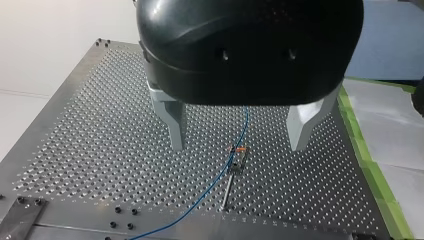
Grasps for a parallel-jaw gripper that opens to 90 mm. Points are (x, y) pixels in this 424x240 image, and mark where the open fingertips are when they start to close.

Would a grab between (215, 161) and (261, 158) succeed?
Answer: Yes

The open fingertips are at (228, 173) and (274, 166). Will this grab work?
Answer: No

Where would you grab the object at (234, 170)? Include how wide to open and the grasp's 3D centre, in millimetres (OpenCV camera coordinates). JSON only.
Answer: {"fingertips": [[216, 158], [259, 158]], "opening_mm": 74, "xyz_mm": [38, 49, 511]}

